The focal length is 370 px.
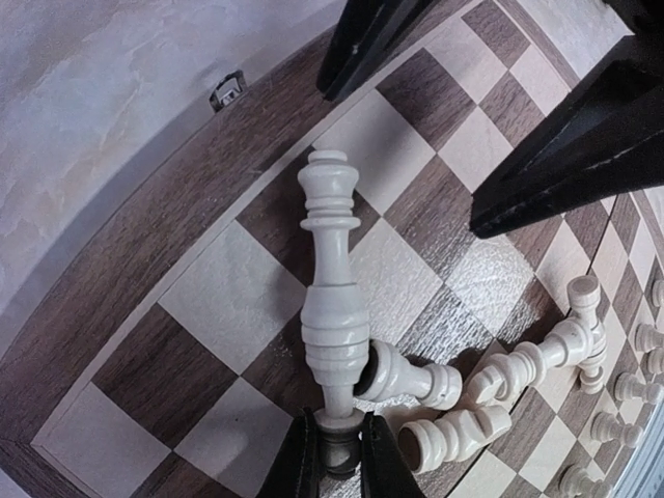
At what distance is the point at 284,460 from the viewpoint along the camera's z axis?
68mm

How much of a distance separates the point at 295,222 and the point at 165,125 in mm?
61

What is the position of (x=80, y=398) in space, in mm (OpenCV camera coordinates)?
(-70, 41, 79)

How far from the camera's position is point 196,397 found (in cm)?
8.9

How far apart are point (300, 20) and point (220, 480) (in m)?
0.169

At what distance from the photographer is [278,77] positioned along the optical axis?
0.333 feet

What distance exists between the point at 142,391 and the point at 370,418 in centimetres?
6.1

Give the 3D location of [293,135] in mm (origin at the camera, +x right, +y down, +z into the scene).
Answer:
(-12, -33, 102)

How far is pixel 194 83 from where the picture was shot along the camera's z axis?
0.386 ft

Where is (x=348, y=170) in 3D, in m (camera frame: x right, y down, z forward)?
(0.004, -0.019, 0.086)

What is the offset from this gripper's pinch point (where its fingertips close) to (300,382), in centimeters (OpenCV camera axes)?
(-1.0, -1.4, 0.4)

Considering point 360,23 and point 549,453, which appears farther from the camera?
point 549,453

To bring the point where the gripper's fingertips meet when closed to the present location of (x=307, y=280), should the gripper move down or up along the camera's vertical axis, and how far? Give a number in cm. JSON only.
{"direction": "up", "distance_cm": 4.2}

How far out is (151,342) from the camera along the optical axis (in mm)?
87

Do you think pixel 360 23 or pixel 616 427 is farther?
pixel 616 427

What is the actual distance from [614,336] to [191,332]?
188mm

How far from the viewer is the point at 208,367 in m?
0.091

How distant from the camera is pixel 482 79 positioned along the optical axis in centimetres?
12.6

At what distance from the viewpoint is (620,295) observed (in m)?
0.146

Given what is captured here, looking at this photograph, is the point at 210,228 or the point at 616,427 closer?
the point at 210,228

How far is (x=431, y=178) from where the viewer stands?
11.4 cm

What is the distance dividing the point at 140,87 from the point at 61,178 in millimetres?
43

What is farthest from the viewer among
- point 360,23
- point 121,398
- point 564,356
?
point 564,356

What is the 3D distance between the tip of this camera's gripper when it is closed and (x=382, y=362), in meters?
0.027

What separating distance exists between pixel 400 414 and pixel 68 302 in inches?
4.05

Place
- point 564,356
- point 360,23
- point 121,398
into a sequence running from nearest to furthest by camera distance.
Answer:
point 360,23
point 121,398
point 564,356

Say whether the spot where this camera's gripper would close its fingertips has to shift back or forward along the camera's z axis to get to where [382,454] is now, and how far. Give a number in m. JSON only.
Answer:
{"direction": "back", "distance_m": 0.026}
